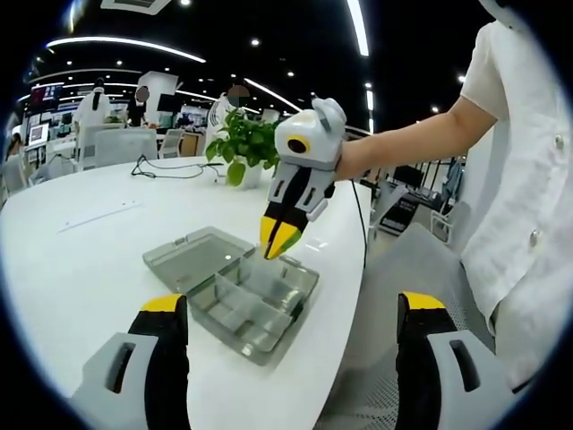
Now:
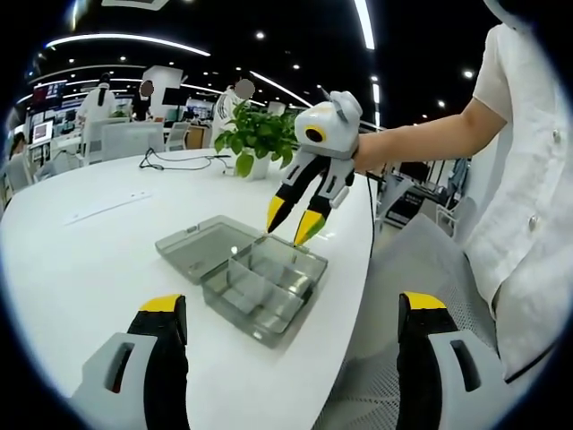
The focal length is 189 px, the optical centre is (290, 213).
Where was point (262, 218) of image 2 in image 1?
[253, 229]
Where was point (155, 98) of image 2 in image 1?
[150, 103]
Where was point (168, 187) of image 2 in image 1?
[159, 196]
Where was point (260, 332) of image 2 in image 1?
[249, 348]
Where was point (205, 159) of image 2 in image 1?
[197, 168]
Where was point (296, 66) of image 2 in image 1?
[291, 74]
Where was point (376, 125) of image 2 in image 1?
[370, 133]
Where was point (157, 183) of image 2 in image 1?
[148, 191]
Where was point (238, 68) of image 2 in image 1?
[233, 75]
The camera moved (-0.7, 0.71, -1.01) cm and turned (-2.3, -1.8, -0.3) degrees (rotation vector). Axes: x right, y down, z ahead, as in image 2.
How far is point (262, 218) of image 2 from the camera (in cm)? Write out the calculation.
Same point in image 1: (253, 229)
Lens distortion: small
Corrected for the turn = (253, 229) rotated by (2.3, 1.8, 0.3) degrees = (259, 221)
Shift in x = 259 − 262 = -3 px, too small to triangulate
Depth by eye ≈ 47.0 cm
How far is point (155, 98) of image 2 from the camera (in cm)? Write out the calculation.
Same point in image 1: (150, 103)
Lens distortion: too large to triangulate
Depth by eye ≈ 330.7 cm
